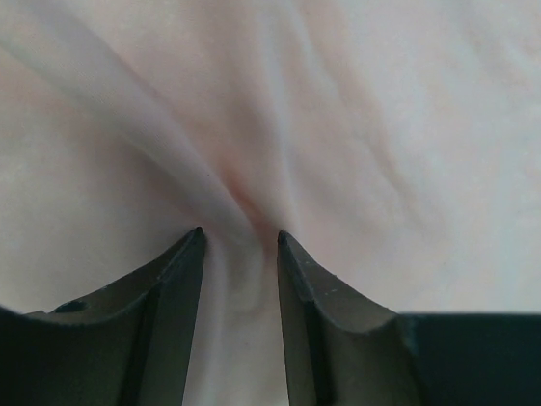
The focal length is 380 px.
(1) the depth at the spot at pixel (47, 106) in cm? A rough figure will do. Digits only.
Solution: 12
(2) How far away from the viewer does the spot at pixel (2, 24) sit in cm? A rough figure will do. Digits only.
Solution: 11
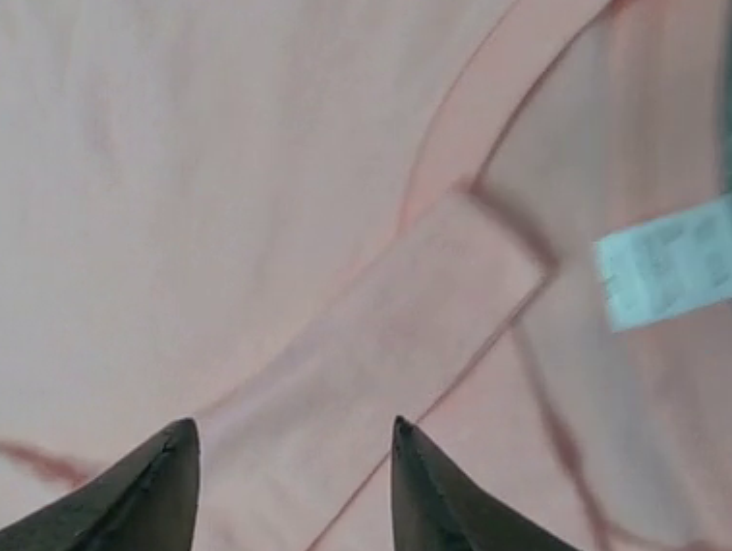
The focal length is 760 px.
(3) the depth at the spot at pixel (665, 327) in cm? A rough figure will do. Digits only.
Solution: 21
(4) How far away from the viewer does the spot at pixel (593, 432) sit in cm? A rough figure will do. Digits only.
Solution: 22
